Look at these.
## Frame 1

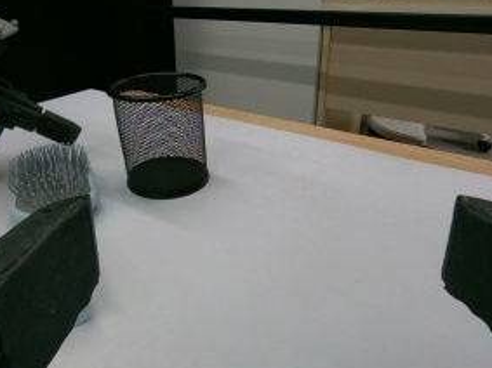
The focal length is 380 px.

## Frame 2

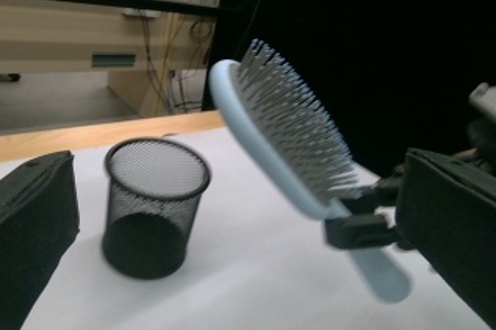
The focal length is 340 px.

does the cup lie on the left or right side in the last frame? Left
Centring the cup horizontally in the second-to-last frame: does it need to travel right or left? Right
